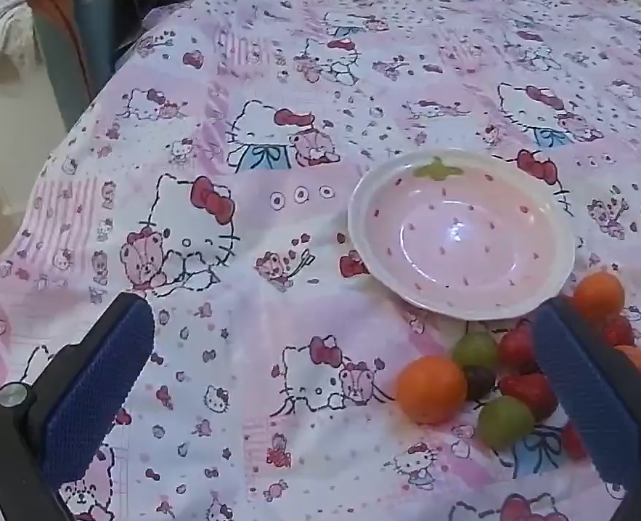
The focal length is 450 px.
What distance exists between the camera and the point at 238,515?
22.1cm

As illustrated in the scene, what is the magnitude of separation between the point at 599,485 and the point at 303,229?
11.85 inches

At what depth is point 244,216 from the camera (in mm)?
385

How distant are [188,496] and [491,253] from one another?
304mm

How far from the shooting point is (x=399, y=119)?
488 mm

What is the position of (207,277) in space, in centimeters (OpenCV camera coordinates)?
(-8.5, 1.5, 33.3)

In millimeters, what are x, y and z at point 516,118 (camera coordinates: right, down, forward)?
(236, -163, 479)

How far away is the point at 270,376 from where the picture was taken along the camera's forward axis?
0.29 m

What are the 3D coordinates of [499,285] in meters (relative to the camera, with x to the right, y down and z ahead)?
(0.147, 0.025, 0.351)

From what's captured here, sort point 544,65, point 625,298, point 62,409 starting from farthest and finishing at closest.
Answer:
point 544,65 → point 625,298 → point 62,409

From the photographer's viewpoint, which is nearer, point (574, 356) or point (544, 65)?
point (574, 356)

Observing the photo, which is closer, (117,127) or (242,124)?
(117,127)

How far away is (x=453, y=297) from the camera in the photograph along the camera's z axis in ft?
1.12

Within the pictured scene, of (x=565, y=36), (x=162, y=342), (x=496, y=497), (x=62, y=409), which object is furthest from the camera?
(x=565, y=36)

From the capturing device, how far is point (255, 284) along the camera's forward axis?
0.33 m

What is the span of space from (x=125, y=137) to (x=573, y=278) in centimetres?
44.2

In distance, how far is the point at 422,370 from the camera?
0.27m

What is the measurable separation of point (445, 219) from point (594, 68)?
431 millimetres

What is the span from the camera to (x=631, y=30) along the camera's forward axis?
0.68 meters

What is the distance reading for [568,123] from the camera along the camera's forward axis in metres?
0.47

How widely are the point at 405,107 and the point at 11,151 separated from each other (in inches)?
32.24

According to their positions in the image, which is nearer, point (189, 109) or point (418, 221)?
point (418, 221)

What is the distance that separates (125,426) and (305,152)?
0.955ft
